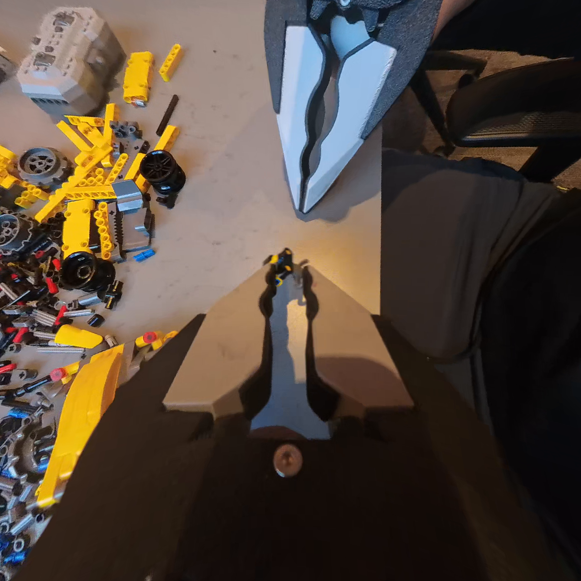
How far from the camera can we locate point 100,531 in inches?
1.61

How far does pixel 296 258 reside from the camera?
0.650 ft

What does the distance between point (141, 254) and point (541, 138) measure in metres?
0.399

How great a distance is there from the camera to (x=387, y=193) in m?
0.299

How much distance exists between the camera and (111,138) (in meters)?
0.231

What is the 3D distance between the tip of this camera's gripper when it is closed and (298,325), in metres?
0.054

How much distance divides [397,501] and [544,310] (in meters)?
0.225

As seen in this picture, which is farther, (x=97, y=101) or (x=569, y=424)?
(x=97, y=101)

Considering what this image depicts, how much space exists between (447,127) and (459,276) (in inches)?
6.41

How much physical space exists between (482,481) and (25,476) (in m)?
0.268

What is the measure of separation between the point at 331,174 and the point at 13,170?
1.001 feet

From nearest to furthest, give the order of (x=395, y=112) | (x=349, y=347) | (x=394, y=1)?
1. (x=349, y=347)
2. (x=394, y=1)
3. (x=395, y=112)

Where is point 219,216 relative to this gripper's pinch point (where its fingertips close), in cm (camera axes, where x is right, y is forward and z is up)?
(-6.2, 6.0, 4.9)

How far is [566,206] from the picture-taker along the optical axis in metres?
0.257

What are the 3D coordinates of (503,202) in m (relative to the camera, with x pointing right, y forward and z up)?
(0.243, 0.278, 0.100)

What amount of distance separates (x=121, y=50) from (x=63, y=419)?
14.25 inches

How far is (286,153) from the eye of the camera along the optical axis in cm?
17.3

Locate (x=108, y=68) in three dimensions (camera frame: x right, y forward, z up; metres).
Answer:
(-0.187, 0.251, 0.229)

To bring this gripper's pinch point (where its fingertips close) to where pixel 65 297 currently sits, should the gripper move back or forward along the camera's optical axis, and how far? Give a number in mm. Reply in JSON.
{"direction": "forward", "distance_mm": 54}

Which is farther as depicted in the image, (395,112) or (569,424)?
(395,112)

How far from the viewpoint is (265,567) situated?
38 mm

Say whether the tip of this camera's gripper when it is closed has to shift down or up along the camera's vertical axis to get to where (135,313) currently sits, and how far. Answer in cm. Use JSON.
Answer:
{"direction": "down", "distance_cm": 3.3}

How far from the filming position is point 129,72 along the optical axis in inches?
9.76

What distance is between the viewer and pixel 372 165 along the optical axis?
0.211 metres

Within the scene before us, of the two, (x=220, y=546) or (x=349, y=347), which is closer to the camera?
(x=220, y=546)

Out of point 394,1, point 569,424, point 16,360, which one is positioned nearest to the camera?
point 394,1

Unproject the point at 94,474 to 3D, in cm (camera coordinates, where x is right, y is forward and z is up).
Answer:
(-4.1, 5.1, -3.9)
